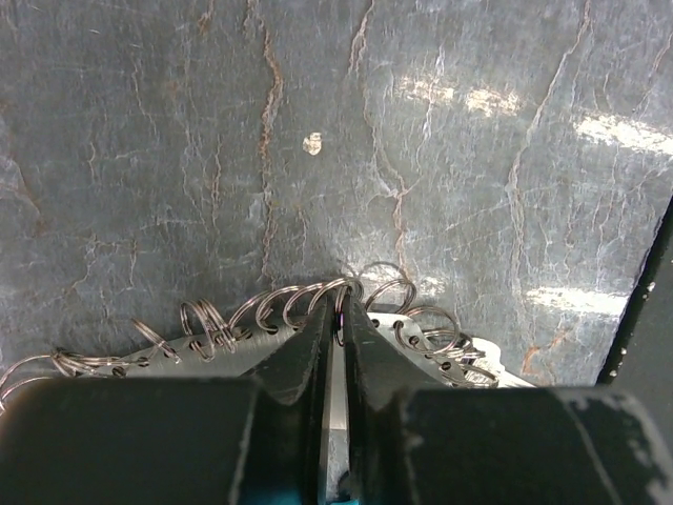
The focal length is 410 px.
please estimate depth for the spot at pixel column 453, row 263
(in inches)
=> About 6 inches.
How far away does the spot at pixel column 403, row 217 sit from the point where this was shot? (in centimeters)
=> The spot at pixel column 403, row 217 sits about 15 centimeters away.
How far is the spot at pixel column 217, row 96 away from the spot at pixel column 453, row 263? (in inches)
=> The distance is about 4 inches.
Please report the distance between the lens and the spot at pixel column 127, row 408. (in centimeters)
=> 3 centimeters from the camera.
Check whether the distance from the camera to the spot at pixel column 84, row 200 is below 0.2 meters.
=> Yes.
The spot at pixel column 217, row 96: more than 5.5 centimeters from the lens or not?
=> Yes.
